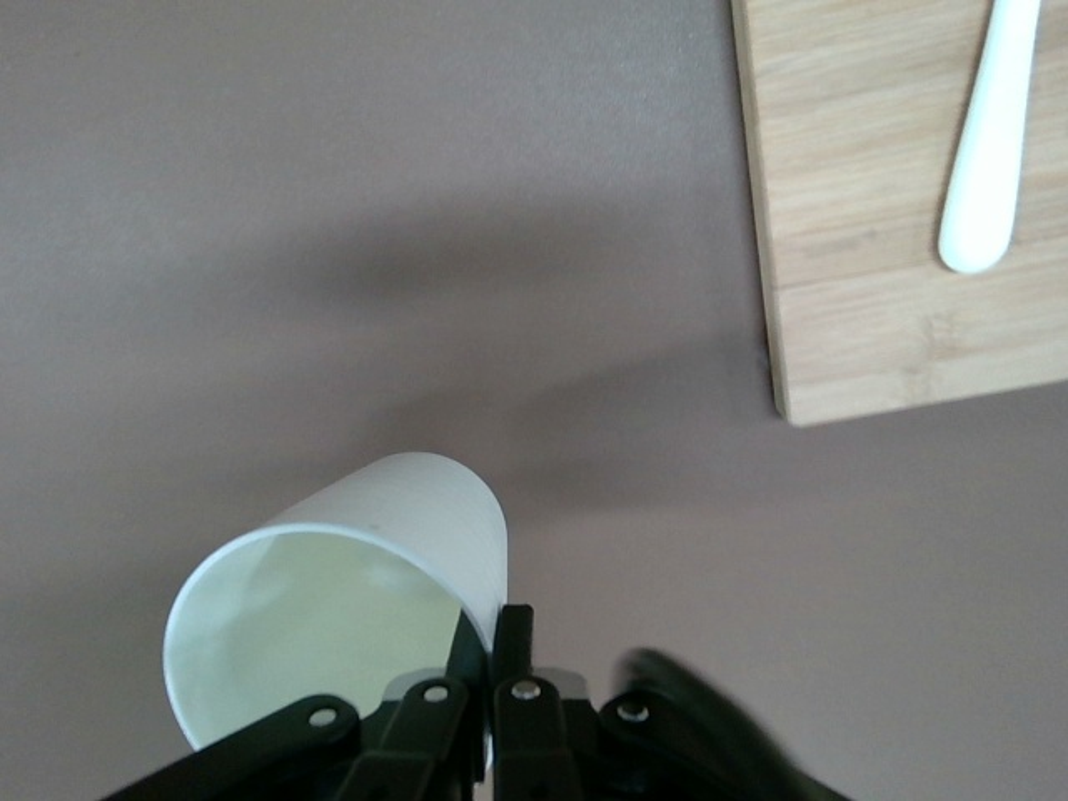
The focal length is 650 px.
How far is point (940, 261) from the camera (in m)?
0.223
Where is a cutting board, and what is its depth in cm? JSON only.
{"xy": [868, 269], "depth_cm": 22.6}
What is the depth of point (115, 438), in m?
0.273
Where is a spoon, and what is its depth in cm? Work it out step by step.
Pixel: (987, 142)
Endpoints: (962, 129), (1024, 141)
Apparent span = √((1024 − 962)² + (141 − 129)²) = 63 px
Actual span ≈ 2.0 cm
Depth = focal length × actual span ÷ apparent span = 650 × 2.0 ÷ 63 = 20.6 cm
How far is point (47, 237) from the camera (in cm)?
24.6
